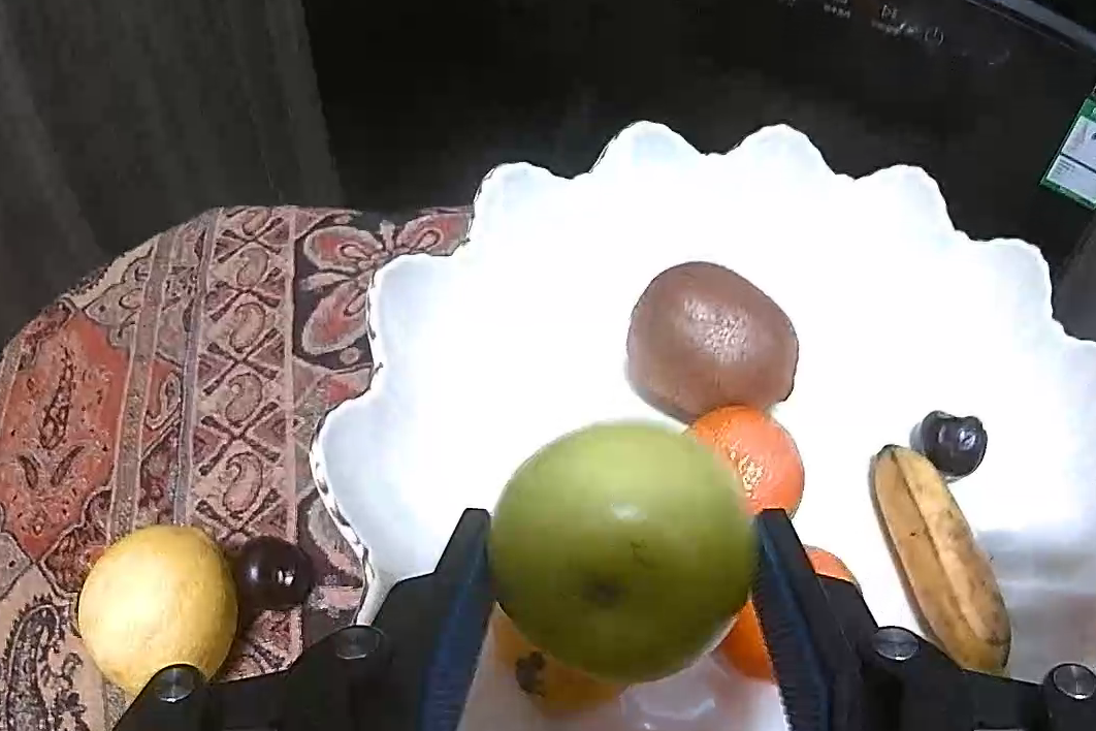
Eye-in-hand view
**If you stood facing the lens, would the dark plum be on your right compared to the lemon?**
No.

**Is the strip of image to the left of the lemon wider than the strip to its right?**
No.

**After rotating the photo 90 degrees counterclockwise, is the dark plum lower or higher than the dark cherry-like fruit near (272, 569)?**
Higher.

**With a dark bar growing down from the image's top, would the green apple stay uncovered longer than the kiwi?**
Yes.

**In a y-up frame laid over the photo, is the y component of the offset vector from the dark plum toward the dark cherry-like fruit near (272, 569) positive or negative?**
Negative.

